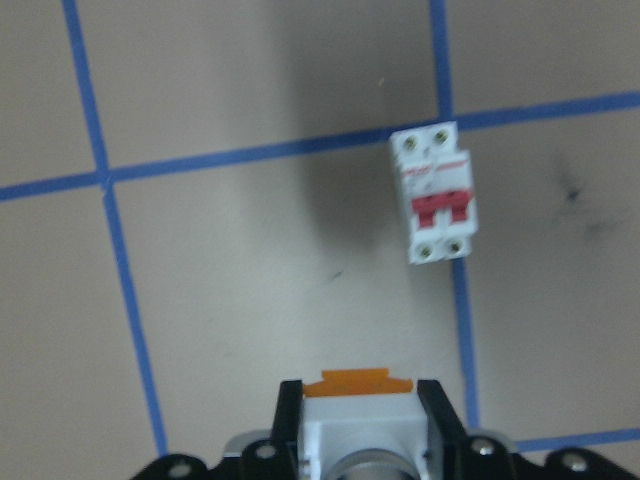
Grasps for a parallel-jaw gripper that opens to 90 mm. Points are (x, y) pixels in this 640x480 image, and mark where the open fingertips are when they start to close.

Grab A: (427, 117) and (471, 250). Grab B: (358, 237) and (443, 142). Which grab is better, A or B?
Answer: A

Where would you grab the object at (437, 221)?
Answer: [[382, 200], [478, 183]]

